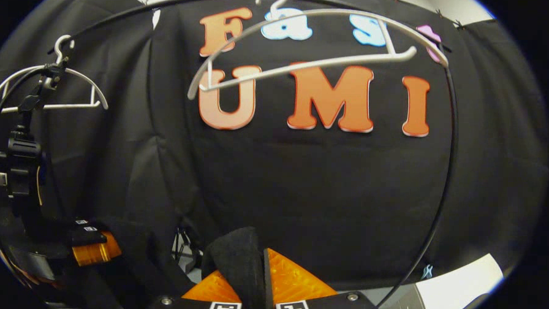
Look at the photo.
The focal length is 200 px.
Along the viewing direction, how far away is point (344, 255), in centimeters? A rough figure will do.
Around 90 centimeters.

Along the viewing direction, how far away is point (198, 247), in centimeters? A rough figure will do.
Around 97 centimeters.

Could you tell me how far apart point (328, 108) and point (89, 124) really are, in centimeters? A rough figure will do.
Around 121 centimeters.

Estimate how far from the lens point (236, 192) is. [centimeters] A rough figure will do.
Around 93 centimeters.

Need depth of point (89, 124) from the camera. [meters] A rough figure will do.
Around 0.66 meters.

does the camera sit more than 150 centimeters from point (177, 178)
Nope.

